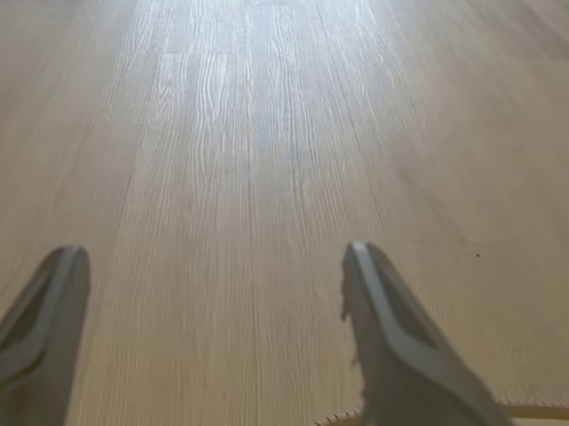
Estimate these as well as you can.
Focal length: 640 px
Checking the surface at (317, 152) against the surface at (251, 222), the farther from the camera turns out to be the surface at (317, 152).
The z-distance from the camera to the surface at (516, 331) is 77 centimetres.
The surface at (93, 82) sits 122 centimetres from the camera.
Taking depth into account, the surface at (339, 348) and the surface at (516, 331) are 21 centimetres apart.
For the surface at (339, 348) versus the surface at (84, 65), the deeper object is the surface at (84, 65).
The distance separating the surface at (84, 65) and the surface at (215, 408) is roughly 86 centimetres.
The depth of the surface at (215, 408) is 66 centimetres.
